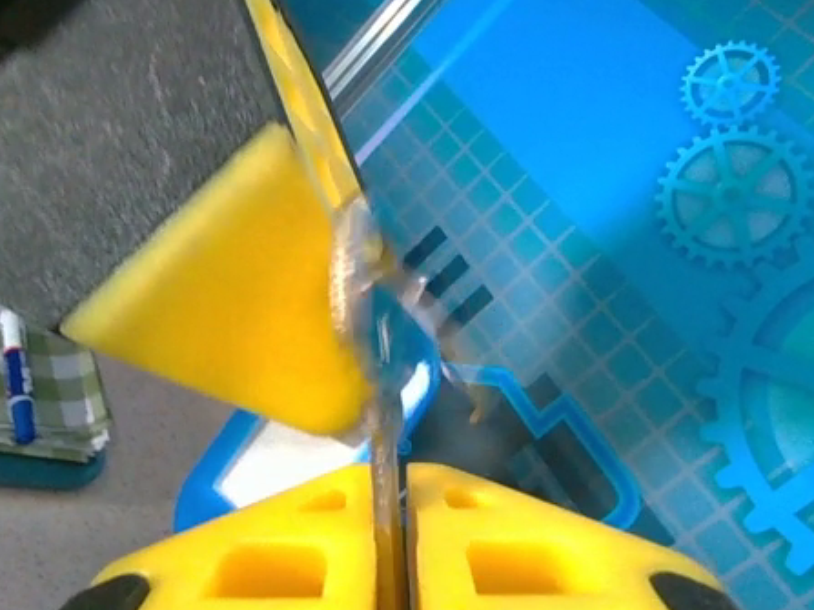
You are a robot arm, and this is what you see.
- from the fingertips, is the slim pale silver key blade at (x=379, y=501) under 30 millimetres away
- yes
